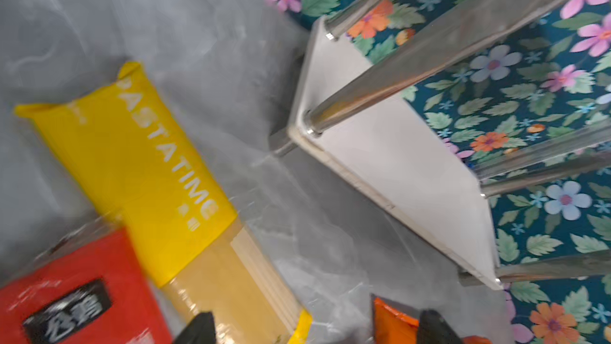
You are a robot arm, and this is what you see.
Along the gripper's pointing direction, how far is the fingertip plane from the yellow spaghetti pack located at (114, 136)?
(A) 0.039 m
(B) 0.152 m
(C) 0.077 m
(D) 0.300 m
B
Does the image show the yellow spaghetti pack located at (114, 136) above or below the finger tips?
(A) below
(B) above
B
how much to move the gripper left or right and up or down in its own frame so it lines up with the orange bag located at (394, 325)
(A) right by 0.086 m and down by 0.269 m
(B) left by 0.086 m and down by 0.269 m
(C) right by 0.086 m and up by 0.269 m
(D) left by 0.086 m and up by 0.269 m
A
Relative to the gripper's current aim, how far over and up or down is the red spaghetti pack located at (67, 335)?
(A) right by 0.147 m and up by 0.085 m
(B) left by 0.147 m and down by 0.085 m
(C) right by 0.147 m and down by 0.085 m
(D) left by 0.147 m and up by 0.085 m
B
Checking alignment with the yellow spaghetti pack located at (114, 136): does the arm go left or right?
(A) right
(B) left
B
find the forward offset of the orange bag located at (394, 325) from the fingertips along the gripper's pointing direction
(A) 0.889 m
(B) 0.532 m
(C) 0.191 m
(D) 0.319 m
C
